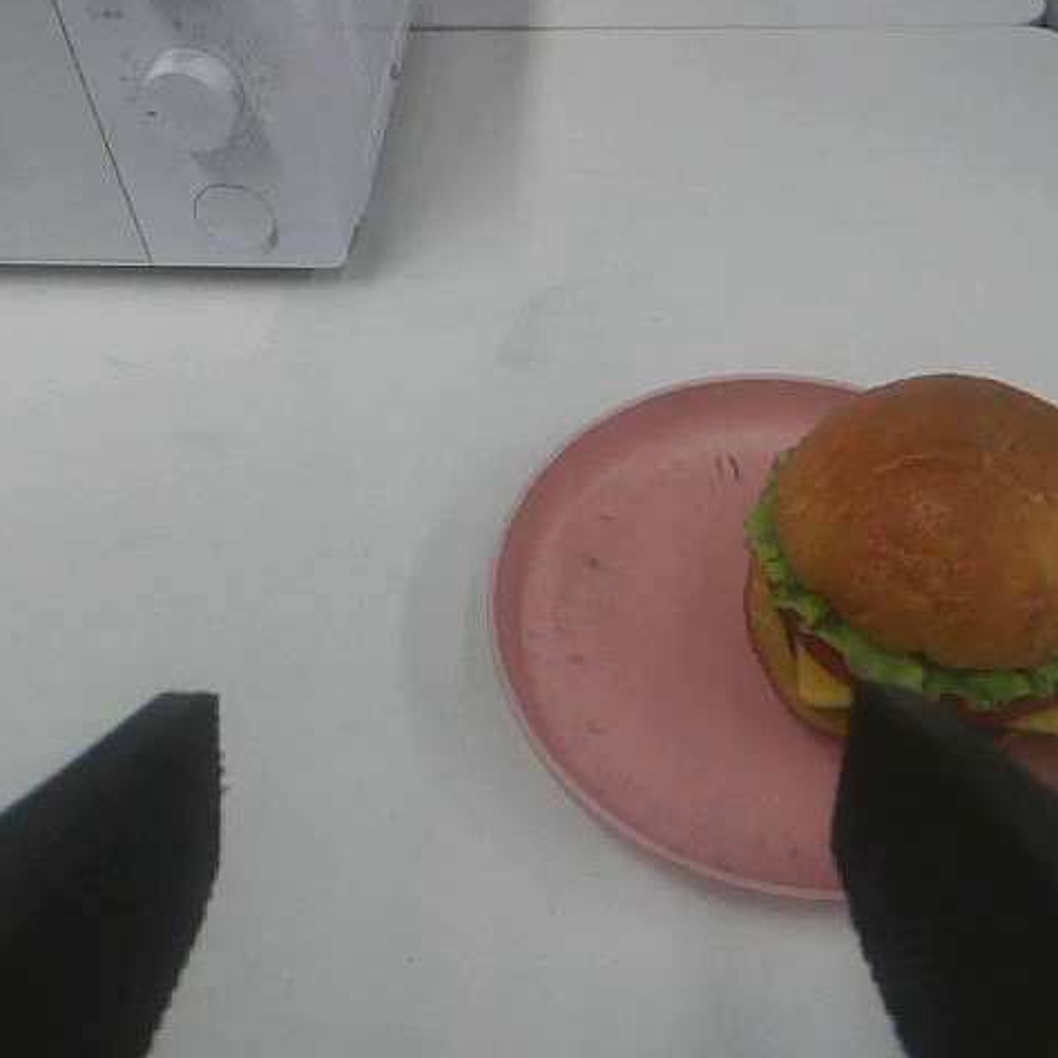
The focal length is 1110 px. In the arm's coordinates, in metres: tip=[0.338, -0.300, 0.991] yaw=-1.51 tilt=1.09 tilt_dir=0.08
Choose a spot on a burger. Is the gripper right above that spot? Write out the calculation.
Burger: at (945, 556)
Spot straight below the gripper: below the image
Gap right in the image ≈ 0.114 m
Gap up in the image ≈ 0.131 m
Image right, in the arm's axes = (cos(yaw), sin(yaw)) = (cos(-1.51), sin(-1.51)) = (0.061, -0.998)
Image up, in the arm's axes = (-sin(yaw), cos(yaw)) = (0.998, 0.061)
Move = gap right · image right + gap up · image up = 0.114 · (0.061, -0.998) + 0.131 · (0.998, 0.061) = (0.138, -0.106) m
Goal = tip + move = (0.338, -0.300) + (0.138, -0.106) = (0.476, -0.406) m
Length of the move = √(0.138² + (-0.106)²) = 0.174 m
Lined up (within 0.02 m)? 0.174 ≥ 0.02, so no
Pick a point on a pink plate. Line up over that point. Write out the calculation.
Pink plate: at (643, 632)
Spot straight below the gripper: below the image
Gap right in the image ≈ 0.038 m
Gap up in the image ≈ 0.168 m
Image right, in the arm's axes = (cos(yaw), sin(yaw)) = (cos(-1.51), sin(-1.51)) = (0.061, -0.998)
Image up, in the arm's axes = (-sin(yaw), cos(yaw)) = (0.998, 0.061)
Move = gap right · image right + gap up · image up = 0.038 · (0.061, -0.998) + 0.168 · (0.998, 0.061) = (0.170, -0.028) m
Goal = tip + move = (0.338, -0.300) + (0.170, -0.028) = (0.508, -0.328) m
Length of the move = √(0.170² + (-0.028)²) = 0.172 m
Already lined up (within 0.02 m)? 0.172 ≥ 0.02, so no
